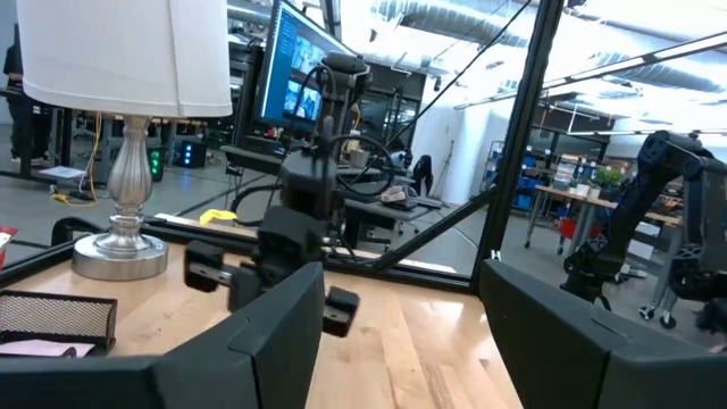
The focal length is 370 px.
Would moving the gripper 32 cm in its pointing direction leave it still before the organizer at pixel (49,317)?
no
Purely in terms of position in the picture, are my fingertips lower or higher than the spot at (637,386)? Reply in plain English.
The fingertips are higher in the picture.
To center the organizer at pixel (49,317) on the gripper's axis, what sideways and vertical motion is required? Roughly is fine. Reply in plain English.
To line the gripper up with the organizer at pixel (49,317) in its own frame, it should move 0.33 m to the left and 0.17 m down.
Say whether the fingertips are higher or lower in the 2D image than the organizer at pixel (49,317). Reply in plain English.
In the 2D image, the fingertips appear higher than the organizer at pixel (49,317).
